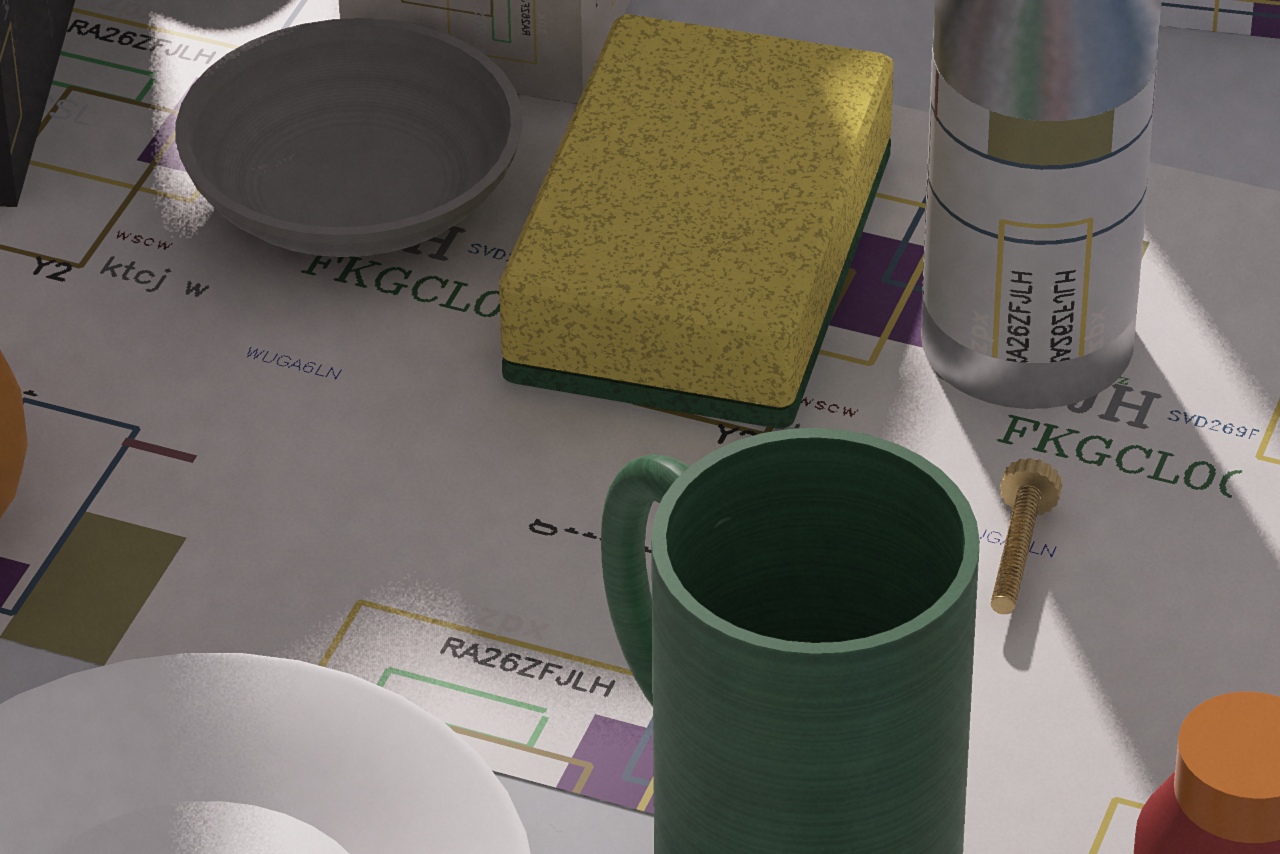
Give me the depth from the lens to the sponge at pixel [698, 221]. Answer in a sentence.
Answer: The distance between the lens and the sponge at pixel [698, 221] is 1196 millimeters.
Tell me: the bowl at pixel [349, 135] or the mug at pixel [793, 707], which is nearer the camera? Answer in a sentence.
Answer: Comparing the bowl at pixel [349, 135] with the mug at pixel [793, 707], the nearer to the camera is the mug.
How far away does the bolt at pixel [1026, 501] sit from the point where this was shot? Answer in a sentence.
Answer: Along the camera's viewing axis, the bolt at pixel [1026, 501] is 1153 millimeters out.
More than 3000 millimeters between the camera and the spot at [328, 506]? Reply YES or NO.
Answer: NO
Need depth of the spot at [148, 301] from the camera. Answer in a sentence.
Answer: The distance from the camera to the spot at [148, 301] is 1225 millimeters.
